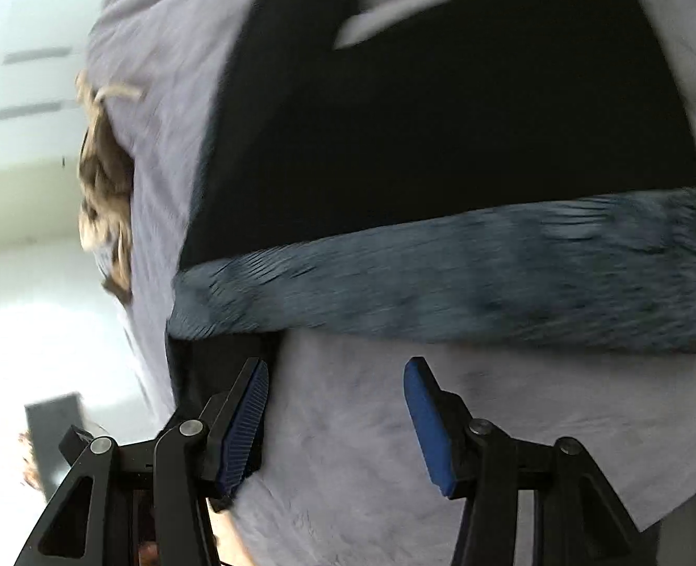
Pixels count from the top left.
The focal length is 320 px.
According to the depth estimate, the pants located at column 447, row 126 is 12.5 cm from the camera.
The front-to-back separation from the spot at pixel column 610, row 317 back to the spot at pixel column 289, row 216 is 9.2 cm.
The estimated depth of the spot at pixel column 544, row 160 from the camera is 10.4 cm.
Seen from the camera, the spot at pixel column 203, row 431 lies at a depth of 7.3 cm.
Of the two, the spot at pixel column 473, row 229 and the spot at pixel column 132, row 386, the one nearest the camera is the spot at pixel column 473, row 229.
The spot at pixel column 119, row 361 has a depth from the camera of 164.2 cm.
